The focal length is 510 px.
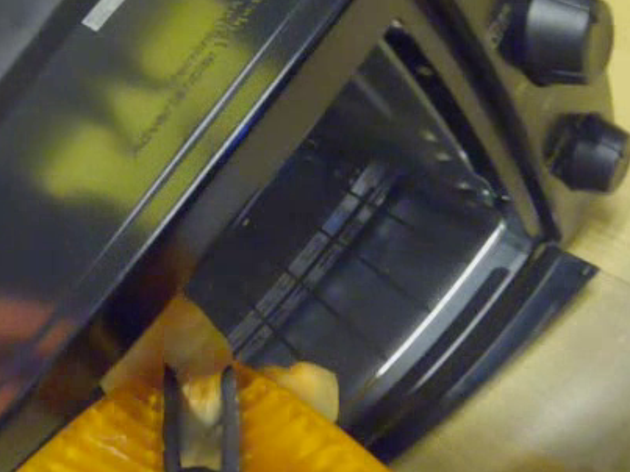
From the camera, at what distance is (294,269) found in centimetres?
30.2

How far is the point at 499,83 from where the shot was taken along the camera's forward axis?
0.423ft

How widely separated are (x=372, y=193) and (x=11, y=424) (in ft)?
0.757

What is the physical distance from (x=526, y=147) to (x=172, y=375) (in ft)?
0.444

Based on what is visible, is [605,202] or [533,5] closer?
[533,5]

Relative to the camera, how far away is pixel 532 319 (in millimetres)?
230

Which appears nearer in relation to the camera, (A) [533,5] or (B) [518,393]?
(A) [533,5]

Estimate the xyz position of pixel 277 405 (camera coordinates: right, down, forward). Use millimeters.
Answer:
(-7, 49, 120)

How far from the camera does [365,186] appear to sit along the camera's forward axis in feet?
0.949

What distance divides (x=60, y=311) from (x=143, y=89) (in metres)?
0.071

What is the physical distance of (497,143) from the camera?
15.2cm

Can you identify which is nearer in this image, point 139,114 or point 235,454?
point 235,454

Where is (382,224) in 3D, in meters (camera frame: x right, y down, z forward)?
(0.038, -0.007, 0.280)

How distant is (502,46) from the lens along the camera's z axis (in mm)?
121

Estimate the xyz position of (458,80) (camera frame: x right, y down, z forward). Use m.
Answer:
(0.041, -0.046, 0.127)

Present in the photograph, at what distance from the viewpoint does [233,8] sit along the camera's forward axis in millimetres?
115

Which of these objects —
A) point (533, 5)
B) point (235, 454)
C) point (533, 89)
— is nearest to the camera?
point (235, 454)

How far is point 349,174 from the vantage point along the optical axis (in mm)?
296

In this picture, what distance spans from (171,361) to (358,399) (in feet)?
0.478

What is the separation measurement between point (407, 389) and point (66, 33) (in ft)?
1.679

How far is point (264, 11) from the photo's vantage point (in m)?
0.105

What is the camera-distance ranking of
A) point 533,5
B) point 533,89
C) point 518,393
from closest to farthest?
point 533,5 → point 533,89 → point 518,393

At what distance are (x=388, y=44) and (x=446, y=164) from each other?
0.079 metres
